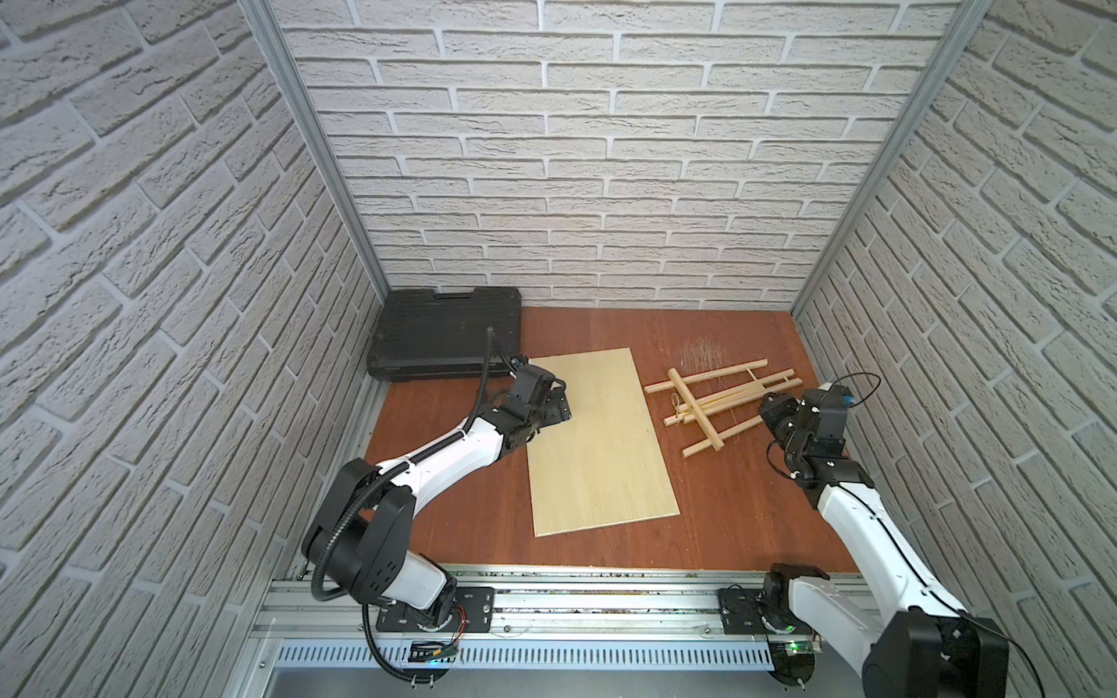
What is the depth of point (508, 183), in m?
0.97
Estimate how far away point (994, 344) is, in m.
0.67
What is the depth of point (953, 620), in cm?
41.4
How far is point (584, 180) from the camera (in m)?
0.96
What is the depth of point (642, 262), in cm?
115.2
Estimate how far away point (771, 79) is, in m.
0.80
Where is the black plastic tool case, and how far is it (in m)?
(423, 335), 1.073 m
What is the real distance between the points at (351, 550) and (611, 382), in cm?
72.1
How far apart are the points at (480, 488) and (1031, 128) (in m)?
1.11
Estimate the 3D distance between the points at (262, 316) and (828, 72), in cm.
112.5
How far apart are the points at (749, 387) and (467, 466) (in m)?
0.76
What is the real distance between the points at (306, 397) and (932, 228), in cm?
127.0
